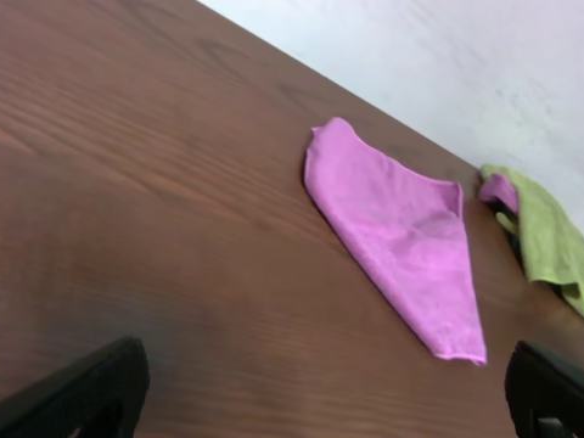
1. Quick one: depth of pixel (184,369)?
about 0.236 m
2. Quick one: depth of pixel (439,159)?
about 0.694 m
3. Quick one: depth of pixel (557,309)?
about 0.603 m
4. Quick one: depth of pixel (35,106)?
about 0.288 m
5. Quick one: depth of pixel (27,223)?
about 0.237 m
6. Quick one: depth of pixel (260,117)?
about 0.443 m
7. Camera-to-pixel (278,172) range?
about 0.402 m
